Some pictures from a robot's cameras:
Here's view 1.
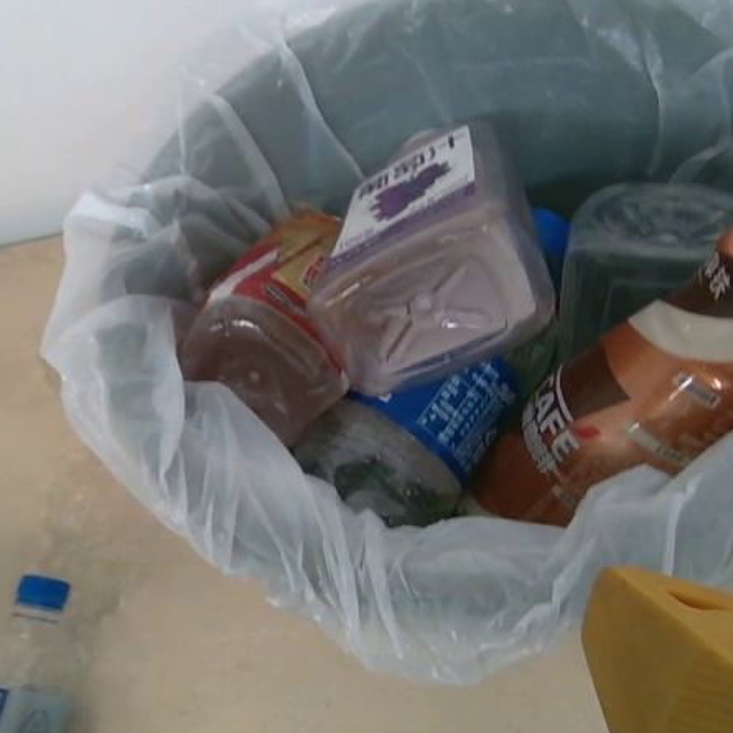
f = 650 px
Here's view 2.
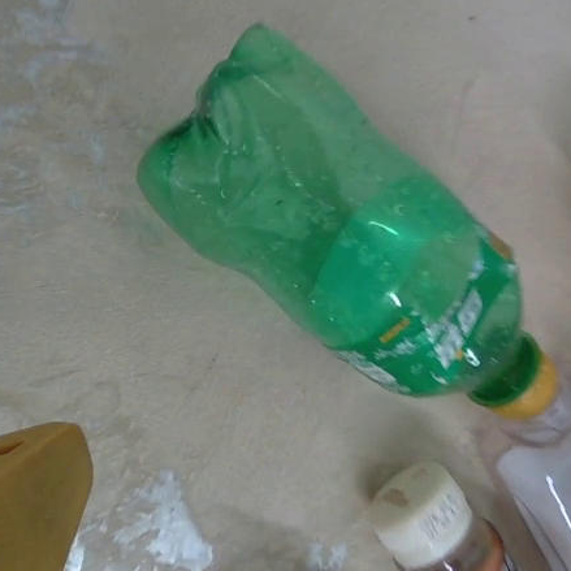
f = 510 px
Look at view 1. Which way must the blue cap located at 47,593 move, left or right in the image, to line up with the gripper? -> Right.
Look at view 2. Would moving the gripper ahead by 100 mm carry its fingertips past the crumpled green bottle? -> Yes.
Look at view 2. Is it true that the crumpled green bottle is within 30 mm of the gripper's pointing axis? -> Yes.
